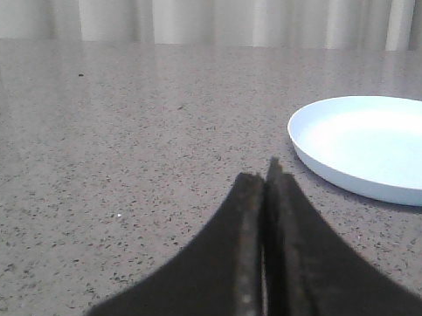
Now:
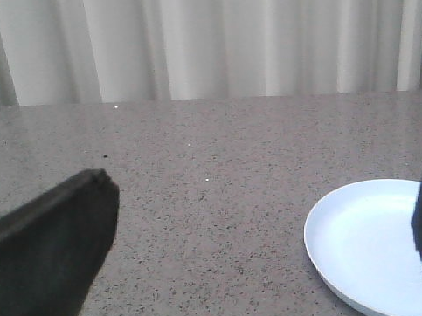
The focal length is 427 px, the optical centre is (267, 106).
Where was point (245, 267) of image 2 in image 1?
[223, 156]
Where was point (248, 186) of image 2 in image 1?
[230, 103]
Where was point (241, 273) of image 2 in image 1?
[219, 159]
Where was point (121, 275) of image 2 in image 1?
[88, 155]
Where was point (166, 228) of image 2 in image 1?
[141, 126]
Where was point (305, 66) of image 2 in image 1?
[295, 19]
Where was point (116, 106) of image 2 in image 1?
[96, 44]
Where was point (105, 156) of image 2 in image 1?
[80, 75]
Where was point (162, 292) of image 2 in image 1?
[132, 169]
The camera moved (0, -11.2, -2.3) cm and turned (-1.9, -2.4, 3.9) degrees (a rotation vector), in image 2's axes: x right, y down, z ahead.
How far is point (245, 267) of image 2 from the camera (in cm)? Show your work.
Same point in image 1: (223, 156)
Lens distortion: small
With the camera's turn undone = (223, 156) rotated by (1.9, 2.4, -3.9) degrees = (244, 144)
Parallax in y = 144 - 267 = -123 px
Pixels from centre = 144 - 106 = 38 px
Depth = (focal length * move down - pixels from centre * move ahead) / parallax = (427 * (-11.2) - 38 * (-2.3)) / (-123) = (-4782.4 - (-87.4)) / (-123) = -4695 / (-123) = 38.2 cm
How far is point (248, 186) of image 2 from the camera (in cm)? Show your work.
Same point in image 1: (230, 103)
Lens distortion: small
With the camera's turn undone = (230, 103) rotated by (1.9, 2.4, -3.9) degrees = (247, 91)
Parallax in y = 91 - 186 = -95 px
Pixels from centre = 91 - 106 = -15 px
Depth = (focal length * move down - pixels from centre * move ahead) / parallax = (427 * (-11.2) - (-15) * (-2.3)) / (-95) = (-4782.4 - 34.5) / (-95) = -4816.9 / (-95) = 50.7 cm
